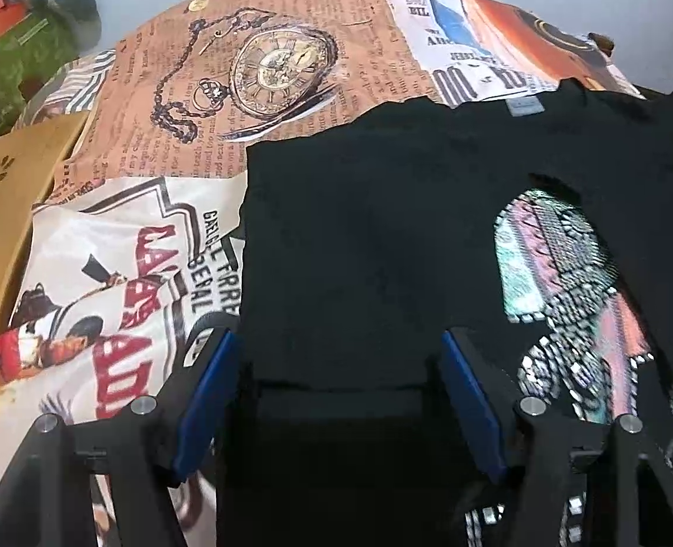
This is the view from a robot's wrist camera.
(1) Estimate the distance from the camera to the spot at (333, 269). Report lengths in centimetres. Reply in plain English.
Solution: The camera is separated from the spot at (333, 269) by 17.6 centimeters.
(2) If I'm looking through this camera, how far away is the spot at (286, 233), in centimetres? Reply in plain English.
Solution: The camera is separated from the spot at (286, 233) by 19.7 centimeters.
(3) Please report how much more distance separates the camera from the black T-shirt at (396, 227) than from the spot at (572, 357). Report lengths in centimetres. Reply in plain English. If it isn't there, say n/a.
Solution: With the spot at (572, 357) set to zero depth, the black T-shirt at (396, 227) sits at 5.3 centimeters.
